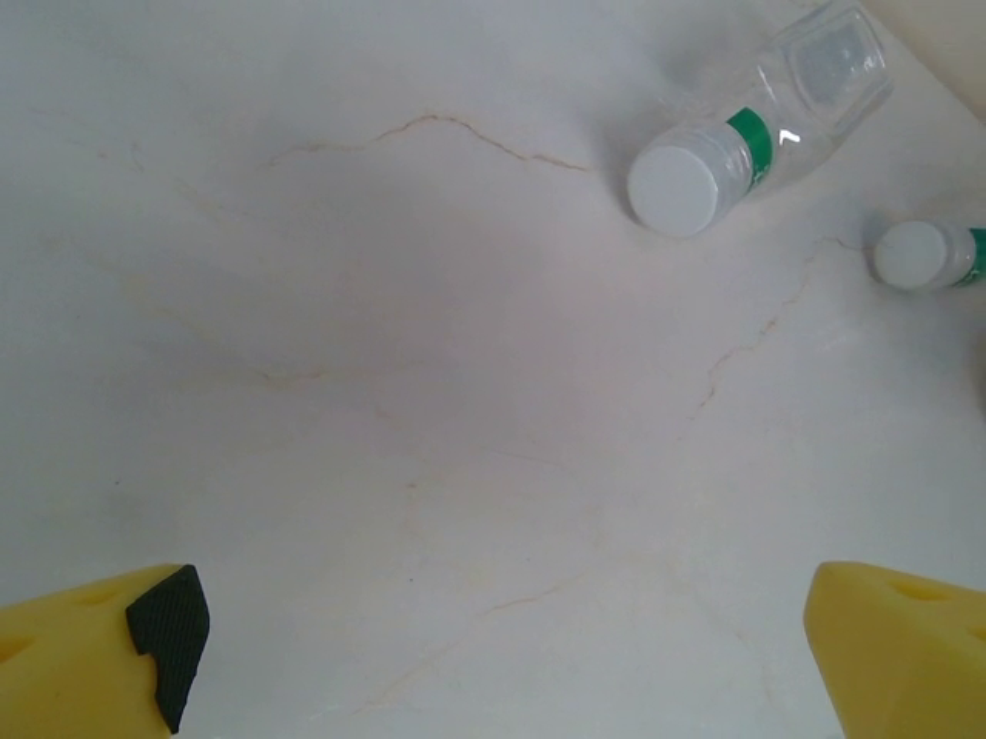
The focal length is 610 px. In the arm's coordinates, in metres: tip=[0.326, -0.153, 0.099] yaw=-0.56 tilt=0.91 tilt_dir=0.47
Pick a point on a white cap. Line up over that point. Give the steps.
White cap: at (689, 176)
Where the gripper would land: (333, 578)
Gap right in the image ≈ 0.108 m
Gap up in the image ≈ 0.136 m
Image right, in the arm's axes = (cos(yaw), sin(yaw)) = (cos(-0.56), sin(-0.56)) = (0.847, -0.531)
Image up, in the arm's axes = (-sin(yaw), cos(yaw)) = (0.531, 0.847)
Move = gap right · image right + gap up · image up = 0.108 · (0.847, -0.531) + 0.136 · (0.531, 0.847) = (0.164, 0.058) m
Goal = tip + move = (0.326, -0.153) + (0.164, 0.058) = (0.490, -0.095) m
Length of the move = √(0.164² + 0.058²) = 0.174 m
Lined up to begin with (within 0.02 m)? 0.174 ≥ 0.02, so no
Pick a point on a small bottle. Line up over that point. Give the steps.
Small bottle: at (817, 80)
Where the gripper would land: (333, 578)
Gap right in the image ≈ 0.168 m
Gap up in the image ≈ 0.191 m
Image right, in the arm's axes = (cos(yaw), sin(yaw)) = (cos(-0.56), sin(-0.56)) = (0.847, -0.531)
Image up, in the arm's axes = (-sin(yaw), cos(yaw)) = (0.531, 0.847)
Move = gap right · image right + gap up · image up = 0.168 · (0.847, -0.531) + 0.191 · (0.531, 0.847) = (0.244, 0.073) m
Goal = tip + move = (0.326, -0.153) + (0.244, 0.073) = (0.570, -0.080) m
Length of the move = √(0.244² + 0.073²) = 0.255 m
Lined up to begin with (within 0.02 m)? 0.255 ≥ 0.02, so no
